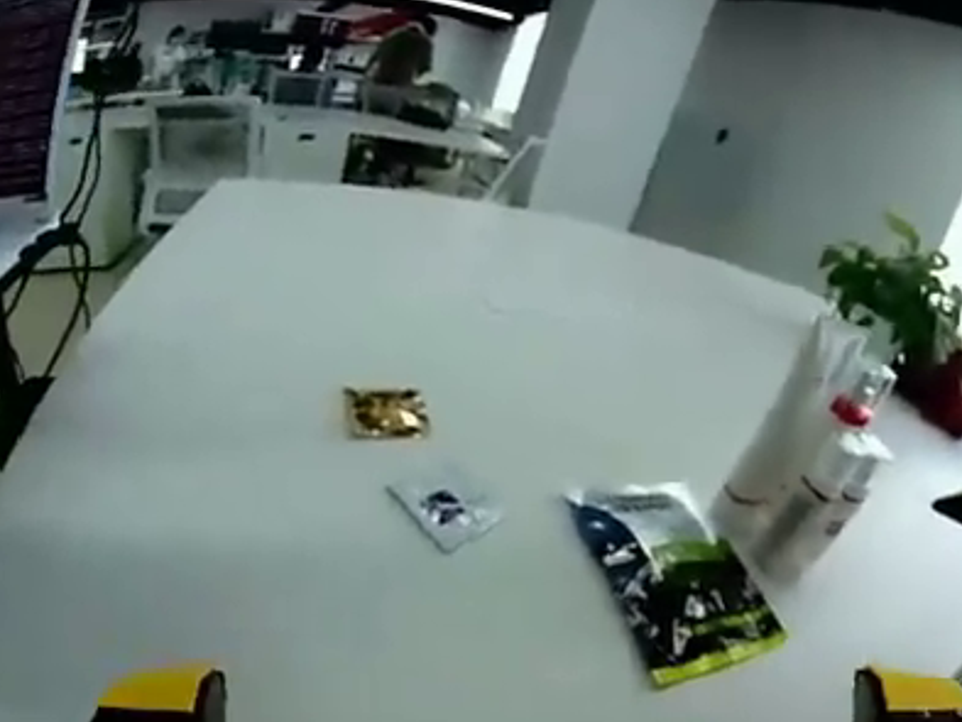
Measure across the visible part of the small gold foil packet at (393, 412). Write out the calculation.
Real span ≈ 6.4 cm
Endpoints: (346, 412), (427, 412)
Span in pixels = 427 - 346 = 81 px
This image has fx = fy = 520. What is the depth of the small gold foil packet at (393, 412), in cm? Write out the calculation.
Depth = focal length · real span / span in pixels = 520 · 6.4 / 81 = 41.1 cm
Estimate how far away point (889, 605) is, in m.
0.37
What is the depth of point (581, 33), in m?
2.15
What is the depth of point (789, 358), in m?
0.84
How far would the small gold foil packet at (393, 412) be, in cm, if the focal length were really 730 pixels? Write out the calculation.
Depth = focal length · real span / span in pixels = 730 · 6.4 / 81 = 57.7 cm
